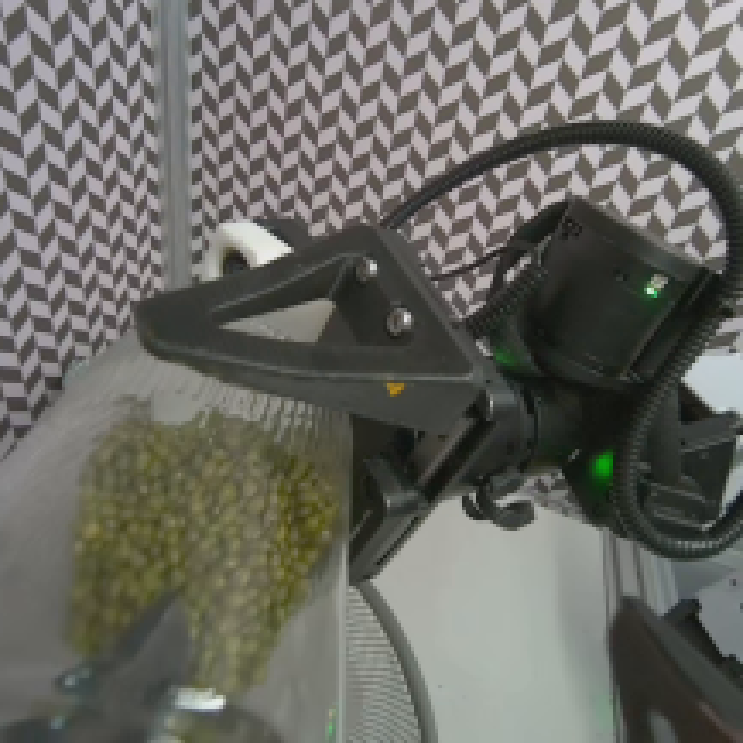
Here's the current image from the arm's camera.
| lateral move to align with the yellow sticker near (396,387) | right: 0.6 cm |
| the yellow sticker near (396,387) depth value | 12.2 cm |
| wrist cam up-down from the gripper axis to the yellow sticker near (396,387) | up: 2.0 cm |
